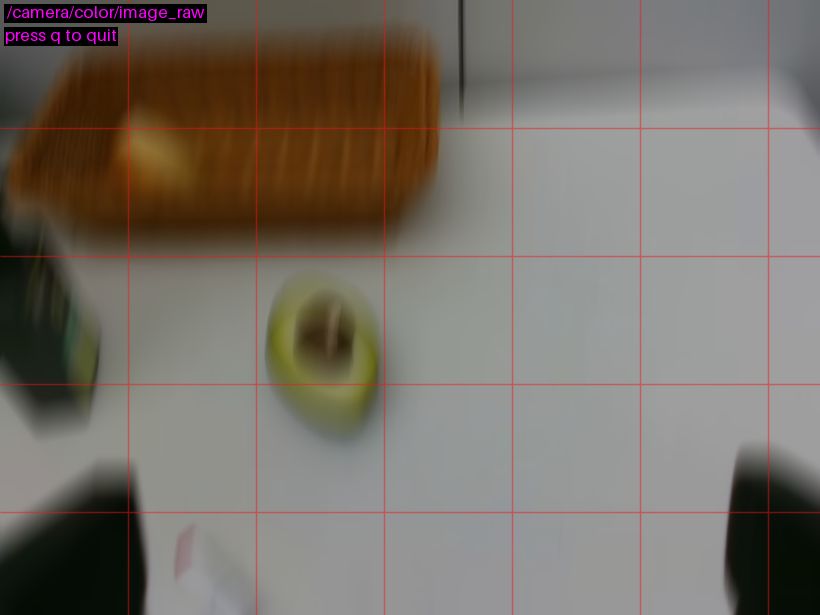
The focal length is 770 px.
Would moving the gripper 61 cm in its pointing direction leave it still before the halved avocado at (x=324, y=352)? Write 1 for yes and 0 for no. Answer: 0
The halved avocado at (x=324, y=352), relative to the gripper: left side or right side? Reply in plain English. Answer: I'm going with left.
